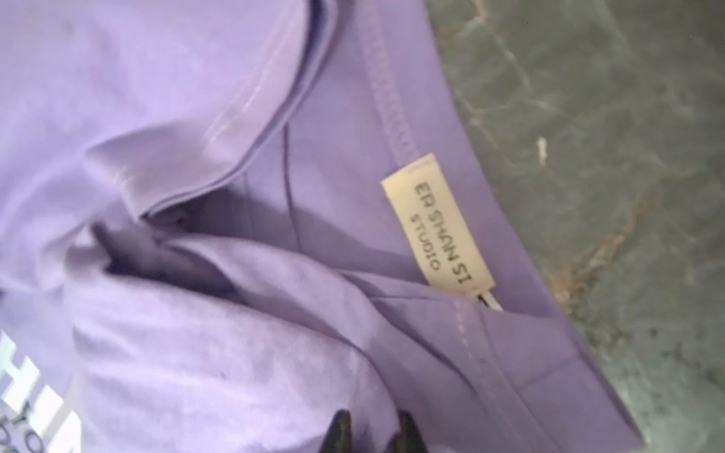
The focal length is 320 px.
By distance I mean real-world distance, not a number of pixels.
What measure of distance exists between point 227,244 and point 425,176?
6.2cm

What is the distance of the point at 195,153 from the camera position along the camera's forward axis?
0.10 m

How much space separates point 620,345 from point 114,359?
147mm

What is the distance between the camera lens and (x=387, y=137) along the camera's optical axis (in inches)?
3.64

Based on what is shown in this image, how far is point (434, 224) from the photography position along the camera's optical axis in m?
0.09

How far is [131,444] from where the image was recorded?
106mm

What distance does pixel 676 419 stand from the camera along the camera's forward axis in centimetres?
7.8

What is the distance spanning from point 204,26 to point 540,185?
10.4 centimetres

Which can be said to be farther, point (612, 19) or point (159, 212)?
point (159, 212)

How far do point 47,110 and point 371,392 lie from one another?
13.1 cm

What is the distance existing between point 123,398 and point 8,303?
10.1 cm

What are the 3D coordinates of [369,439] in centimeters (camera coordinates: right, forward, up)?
(0.2, 8.1, -5.2)

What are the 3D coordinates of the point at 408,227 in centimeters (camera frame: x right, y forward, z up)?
(1.3, 9.2, -0.1)

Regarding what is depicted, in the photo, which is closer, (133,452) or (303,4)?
(303,4)

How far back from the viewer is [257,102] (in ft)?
0.31

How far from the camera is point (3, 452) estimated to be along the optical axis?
0.17 metres

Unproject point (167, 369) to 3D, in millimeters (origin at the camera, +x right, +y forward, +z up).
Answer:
(-60, 98, -42)

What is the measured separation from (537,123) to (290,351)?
9.0cm

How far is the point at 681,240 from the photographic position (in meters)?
0.07

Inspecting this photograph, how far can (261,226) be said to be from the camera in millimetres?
104
